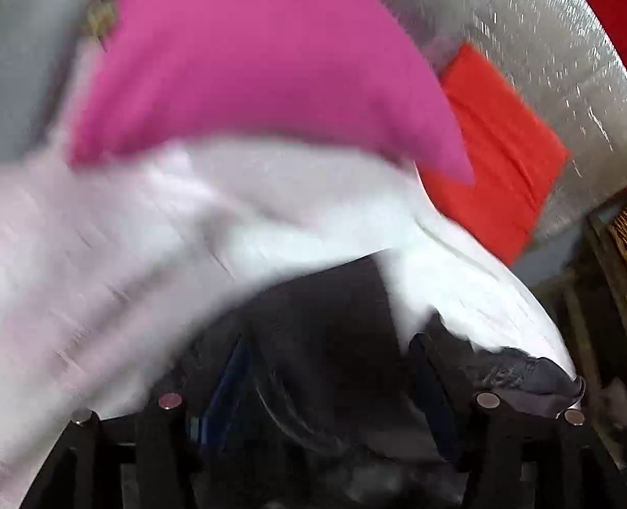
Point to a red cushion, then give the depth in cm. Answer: (496, 152), 56.5 centimeters
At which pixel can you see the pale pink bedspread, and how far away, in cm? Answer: (68, 265), 17.3 centimeters
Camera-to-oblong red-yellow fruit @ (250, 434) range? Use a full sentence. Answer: No oblong red-yellow fruit in view, so I can't say.
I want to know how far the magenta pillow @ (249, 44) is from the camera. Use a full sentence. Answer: From the lens, the magenta pillow @ (249, 44) is about 15.2 centimeters away.
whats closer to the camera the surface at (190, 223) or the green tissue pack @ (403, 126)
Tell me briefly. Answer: I can't see the green tissue pack here.
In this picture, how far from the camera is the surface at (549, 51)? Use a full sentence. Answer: The camera sees the surface at (549, 51) at a depth of 46.1 centimeters.
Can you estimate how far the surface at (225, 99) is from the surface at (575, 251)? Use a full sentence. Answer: The surface at (575, 251) and the surface at (225, 99) are 120.0 centimeters apart.
